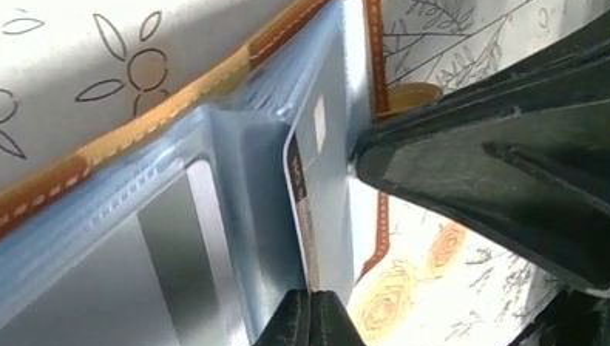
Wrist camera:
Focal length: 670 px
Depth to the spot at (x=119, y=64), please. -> That's 5.3 inches.
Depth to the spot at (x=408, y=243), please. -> That's 9.7 inches.
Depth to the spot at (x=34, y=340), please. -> That's 4.1 inches.
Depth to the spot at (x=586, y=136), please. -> That's 6.7 inches.
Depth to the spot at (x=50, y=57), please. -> That's 4.9 inches.
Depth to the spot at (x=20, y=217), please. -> That's 4.3 inches.
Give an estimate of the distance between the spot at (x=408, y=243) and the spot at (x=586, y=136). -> 3.6 inches
